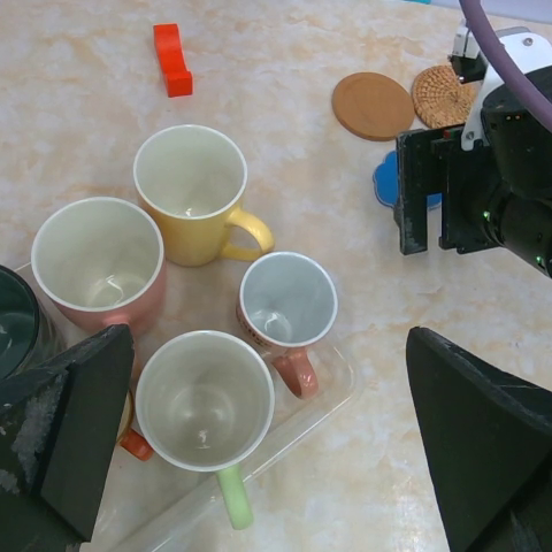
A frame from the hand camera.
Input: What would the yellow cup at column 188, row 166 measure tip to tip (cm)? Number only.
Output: 11.0
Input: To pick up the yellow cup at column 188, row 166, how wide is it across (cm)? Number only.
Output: 7.1
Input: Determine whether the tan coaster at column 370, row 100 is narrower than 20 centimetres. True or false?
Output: True
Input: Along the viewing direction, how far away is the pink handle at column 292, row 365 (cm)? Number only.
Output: 34.2
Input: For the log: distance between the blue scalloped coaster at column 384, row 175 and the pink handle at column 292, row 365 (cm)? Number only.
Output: 24.7
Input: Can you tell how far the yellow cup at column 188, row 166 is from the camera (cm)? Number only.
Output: 39.5
